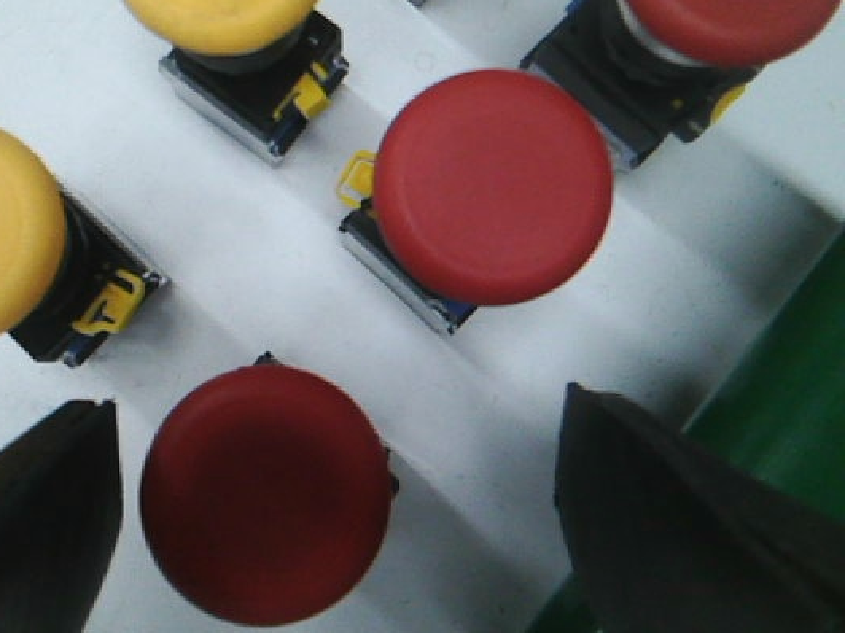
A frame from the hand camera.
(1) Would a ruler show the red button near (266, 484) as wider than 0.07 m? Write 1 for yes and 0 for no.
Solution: 0
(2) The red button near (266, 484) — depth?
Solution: Depth: 0.117 m.
